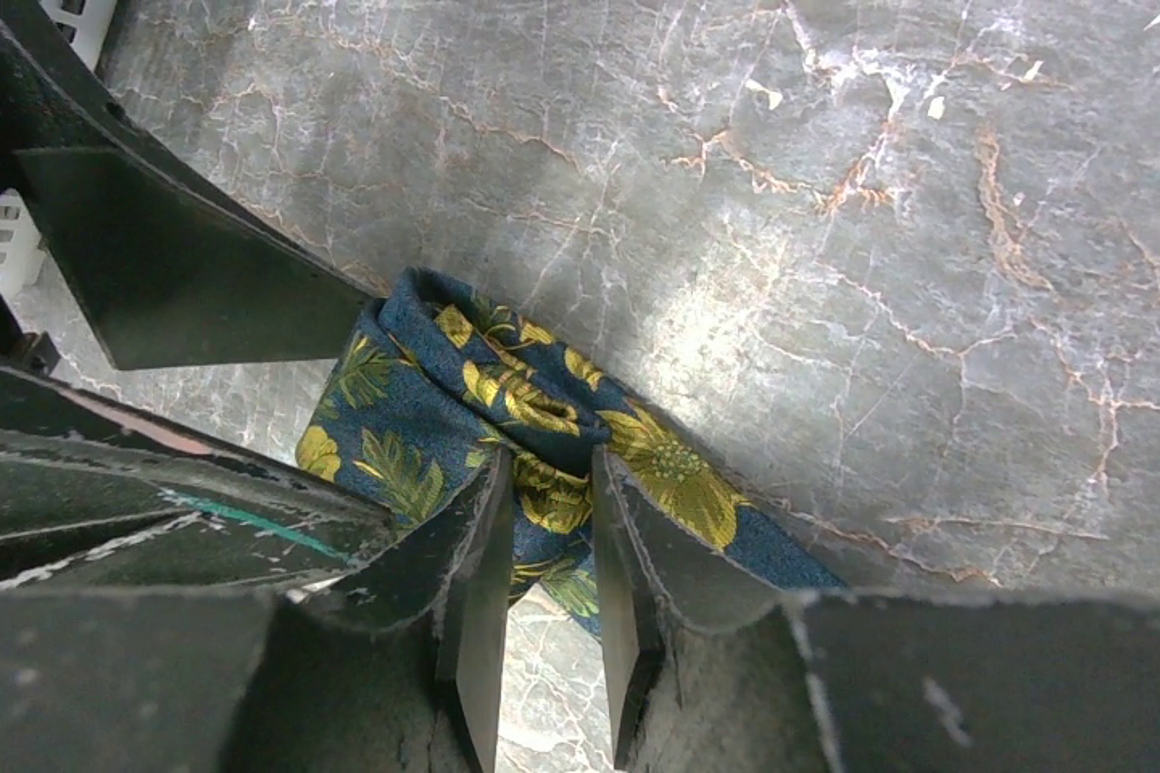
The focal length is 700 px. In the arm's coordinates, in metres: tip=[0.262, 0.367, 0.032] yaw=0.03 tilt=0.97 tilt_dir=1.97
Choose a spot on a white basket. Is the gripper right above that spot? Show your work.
White basket: pixel (7, 240)
Where the gripper would land: (553, 467)
Gap right in the picture ≈ -0.246 m
Gap up in the picture ≈ 0.073 m
Picture right, in the arm's axes = (cos(yaw), sin(yaw)) = (cos(0.03), sin(0.03)) = (1.000, 0.030)
Picture up, in the arm's axes = (-sin(yaw), cos(yaw)) = (-0.030, 1.000)
Move = gap right · picture right + gap up · picture up = -0.246 · (1.000, 0.030) + 0.073 · (-0.030, 1.000) = (-0.248, 0.066) m
Goal = tip + move = (0.262, 0.367) + (-0.248, 0.066) = (0.014, 0.433) m
Distance to move = √((-0.248)² + 0.066²) = 0.257 m
Lined up (within 0.02 m)? 0.257 ≥ 0.02, so no
